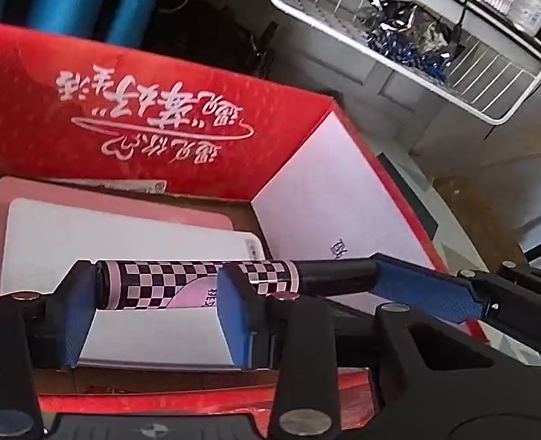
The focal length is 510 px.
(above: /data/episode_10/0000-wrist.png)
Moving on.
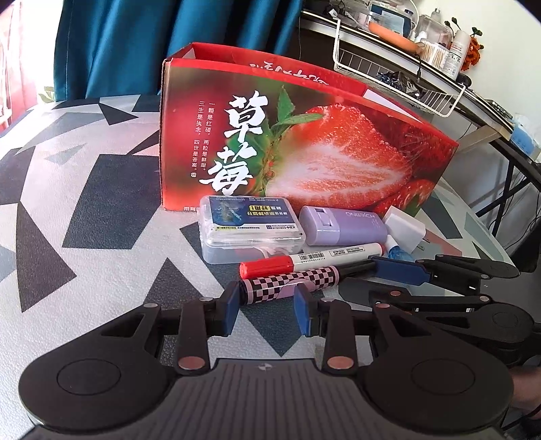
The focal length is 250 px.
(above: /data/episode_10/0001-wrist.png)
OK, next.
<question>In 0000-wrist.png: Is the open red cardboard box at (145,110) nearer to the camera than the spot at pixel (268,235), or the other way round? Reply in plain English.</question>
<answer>Closer: the open red cardboard box at (145,110)</answer>
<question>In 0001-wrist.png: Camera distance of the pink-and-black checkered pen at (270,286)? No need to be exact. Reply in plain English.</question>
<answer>Around 17 cm.</answer>
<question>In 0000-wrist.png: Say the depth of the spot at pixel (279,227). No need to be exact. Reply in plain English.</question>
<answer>That's 41 cm.</answer>
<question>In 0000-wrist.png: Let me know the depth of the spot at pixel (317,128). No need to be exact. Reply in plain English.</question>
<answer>The camera is 40 cm from the spot at pixel (317,128).</answer>
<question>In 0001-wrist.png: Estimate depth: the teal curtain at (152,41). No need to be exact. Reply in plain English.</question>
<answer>It's roughly 34 cm from the lens.</answer>
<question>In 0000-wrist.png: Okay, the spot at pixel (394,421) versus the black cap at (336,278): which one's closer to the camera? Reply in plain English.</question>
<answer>I'd say the spot at pixel (394,421).</answer>
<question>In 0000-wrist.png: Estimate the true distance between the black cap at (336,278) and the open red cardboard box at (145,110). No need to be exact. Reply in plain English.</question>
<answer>Around 19 cm, point to point.</answer>
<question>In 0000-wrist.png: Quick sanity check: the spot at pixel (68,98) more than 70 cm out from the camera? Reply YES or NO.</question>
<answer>NO</answer>
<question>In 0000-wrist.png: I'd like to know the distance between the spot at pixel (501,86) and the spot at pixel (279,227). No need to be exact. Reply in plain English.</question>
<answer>~37 cm</answer>
